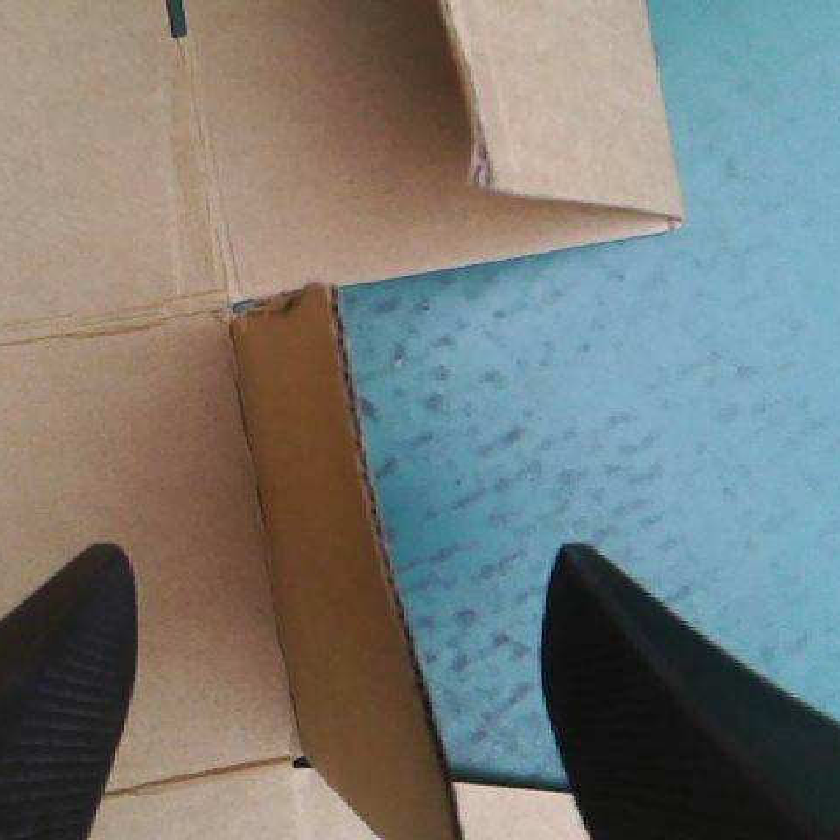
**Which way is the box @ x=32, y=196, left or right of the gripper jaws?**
Left!

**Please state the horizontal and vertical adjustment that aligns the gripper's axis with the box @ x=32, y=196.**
2.6 inches left, 1.7 inches up

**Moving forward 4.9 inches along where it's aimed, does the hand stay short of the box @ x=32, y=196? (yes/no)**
no

